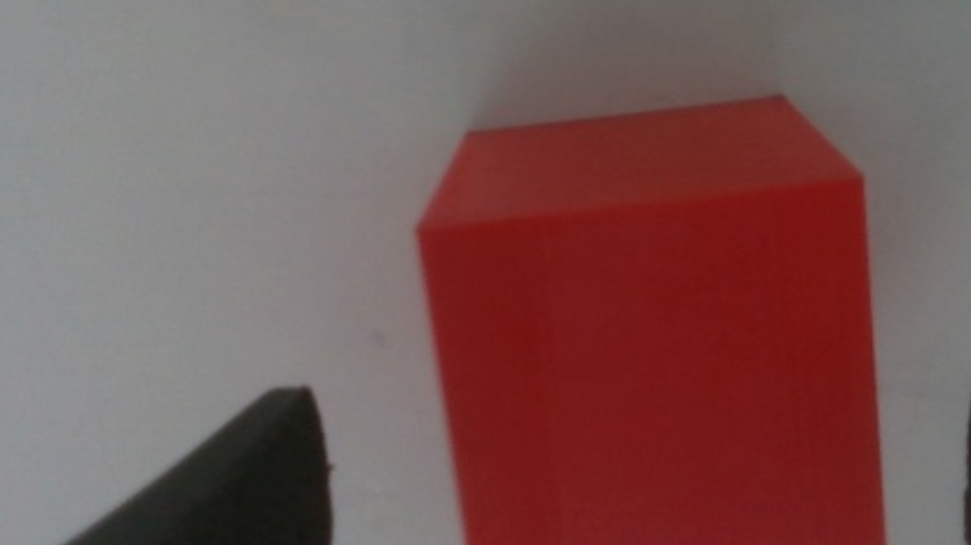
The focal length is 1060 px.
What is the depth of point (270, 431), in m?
0.102
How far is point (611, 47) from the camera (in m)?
0.158
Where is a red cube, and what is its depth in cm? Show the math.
Location: (653, 347)
Edges: (440, 380), (870, 332)
Apparent span = √((870 - 440)² + (380 - 332)²) = 433 px
Real span ≈ 5.2 cm
Distance from the camera = focal length × real span / apparent span = 1060 × 5.2 / 433 = 12.7 cm
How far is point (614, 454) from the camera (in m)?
0.124
